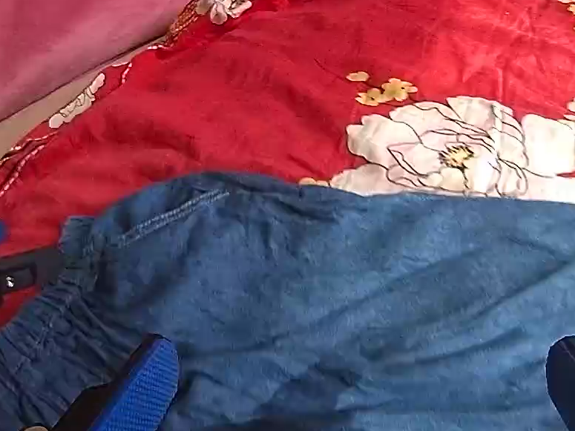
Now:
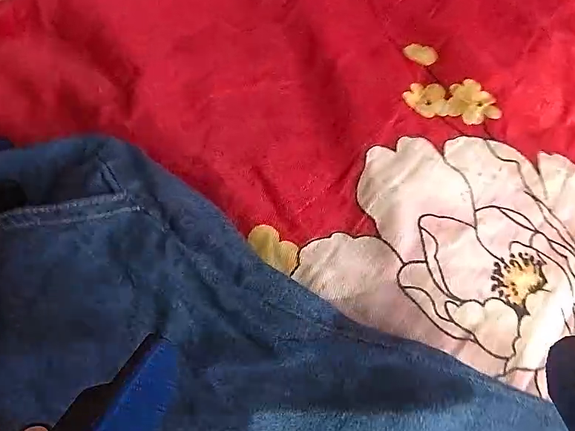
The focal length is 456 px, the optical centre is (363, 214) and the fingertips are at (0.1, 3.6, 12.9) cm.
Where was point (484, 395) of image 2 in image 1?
[454, 202]
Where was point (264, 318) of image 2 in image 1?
[322, 205]
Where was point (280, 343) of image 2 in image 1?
[337, 211]
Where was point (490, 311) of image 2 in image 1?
[444, 173]
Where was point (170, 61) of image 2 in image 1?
[209, 127]
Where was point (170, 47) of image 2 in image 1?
[204, 121]
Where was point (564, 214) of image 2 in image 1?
[472, 121]
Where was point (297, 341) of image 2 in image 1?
[345, 208]
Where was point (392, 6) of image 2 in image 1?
[329, 57]
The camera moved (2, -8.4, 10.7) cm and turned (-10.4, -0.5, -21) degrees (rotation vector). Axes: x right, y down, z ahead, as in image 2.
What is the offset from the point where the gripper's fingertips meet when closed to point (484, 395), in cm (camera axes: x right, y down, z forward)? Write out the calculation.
Match in image 1: (454, 202)
Lens distortion: large, but it has little effect on this depth
Corrected for the turn = (454, 202) rotated by (10.4, 0.5, 21) degrees = (473, 155)
Disparity in y = 155 - 395 = -240 px
Pixels from centre = 155 - 214 = -59 px
Depth = (focal length × move down - pixels from centre × move ahead) / disparity = (456 × (-8.4) - (-59) × 10.7) / (-240) = (-3830.4 - (-631.3)) / (-240) = -3199.1 / (-240) = 13.3 cm
Right of the camera ≈ 3.8 cm
Down from the camera ≈ 5.8 cm
From the fingertips = (right, down, depth) - fingertips = (3.8, 5.8, 13.3) - (0.1, 3.6, 12.9) = (3.7, 2.2, 0.4) cm
Between the fingers? no
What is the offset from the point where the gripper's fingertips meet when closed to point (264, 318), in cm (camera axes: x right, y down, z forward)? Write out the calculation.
Match in image 1: (322, 205)
Lens distortion: small
Corrected for the turn = (322, 205) rotated by (10.4, 0.5, 21) degrees = (346, 109)
Disparity in y = 109 - 318 = -209 px
Pixels from centre = 109 - 214 = -105 px
Depth = (focal length × move down - pixels from centre × move ahead) / disparity = (456 × (-8.4) - (-105) × 10.7) / (-209) = (-3830.4 - (-1123.5)) / (-209) = -2706.9 / (-209) = 13.0 cm
Right of the camera ≈ -3.0 cm
Down from the camera ≈ 3.1 cm
From the fingertips = (right, down, depth) - fingertips = (-3.0, 3.1, 13.0) - (0.1, 3.6, 12.9) = (-3.1, -0.5, 0.1) cm
Between the fingers? maybe
